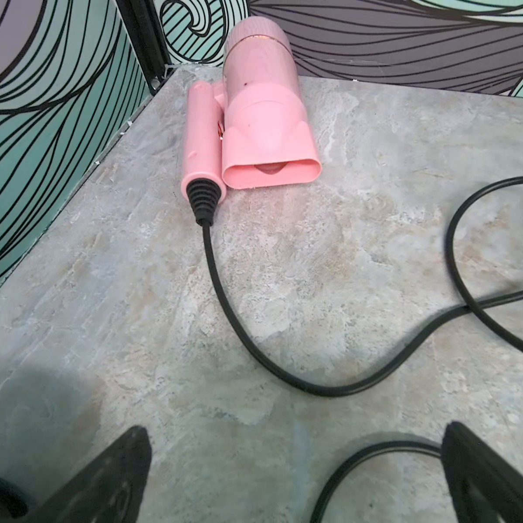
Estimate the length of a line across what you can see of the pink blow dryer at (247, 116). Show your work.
Real span ≈ 10.0 cm
Endpoints: (185, 132), (302, 102)
Span in the image = sqrt((302 - 185)^2 + (132 - 102)^2) = 121 px
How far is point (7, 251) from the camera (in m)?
0.27
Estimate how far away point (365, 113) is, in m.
0.31
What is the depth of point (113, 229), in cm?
23.3
